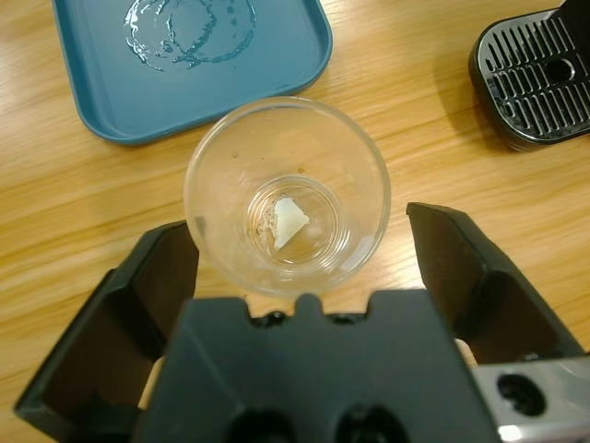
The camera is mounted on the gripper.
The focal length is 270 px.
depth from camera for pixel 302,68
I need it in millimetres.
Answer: ~185 millimetres
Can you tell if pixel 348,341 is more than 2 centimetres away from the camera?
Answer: Yes
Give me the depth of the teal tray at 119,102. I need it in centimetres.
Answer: ~18.2 centimetres
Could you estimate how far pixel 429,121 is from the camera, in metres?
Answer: ~0.185 metres
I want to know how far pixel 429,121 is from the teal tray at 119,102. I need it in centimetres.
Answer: ~20.8 centimetres
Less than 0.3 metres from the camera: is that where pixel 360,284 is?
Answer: Yes
